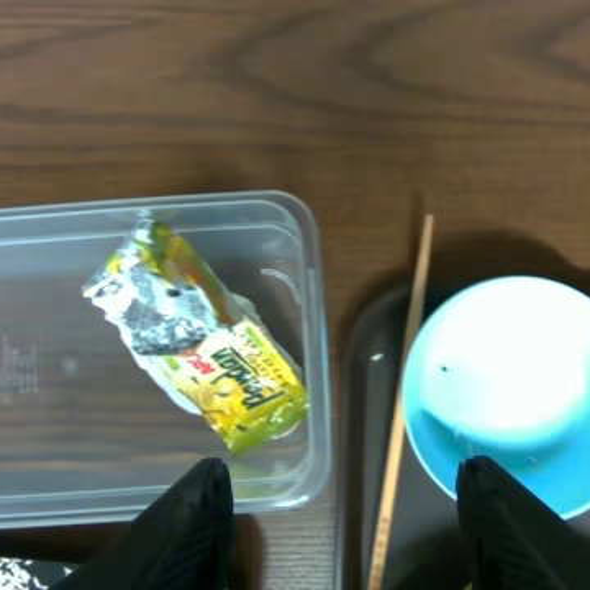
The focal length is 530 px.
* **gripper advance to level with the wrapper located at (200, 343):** 17 centimetres
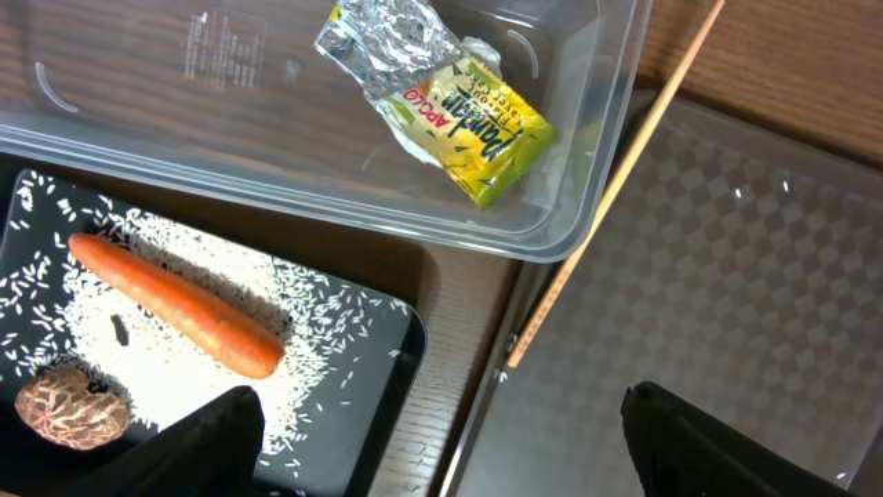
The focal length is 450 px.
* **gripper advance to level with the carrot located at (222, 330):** 14 centimetres
